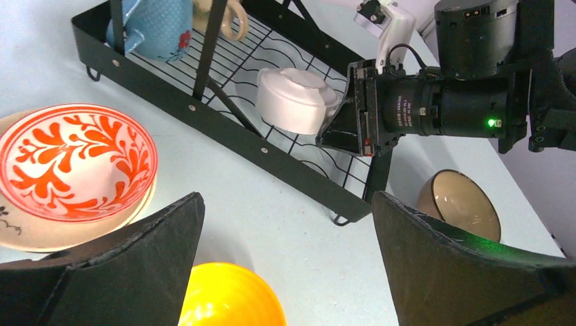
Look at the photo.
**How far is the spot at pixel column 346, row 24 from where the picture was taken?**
694 mm.

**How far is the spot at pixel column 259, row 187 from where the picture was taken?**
380 mm.

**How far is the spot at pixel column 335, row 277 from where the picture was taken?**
361 mm.

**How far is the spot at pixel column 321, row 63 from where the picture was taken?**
540 mm.

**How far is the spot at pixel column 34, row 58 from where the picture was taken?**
342 mm.

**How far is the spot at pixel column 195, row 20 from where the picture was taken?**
425 mm.

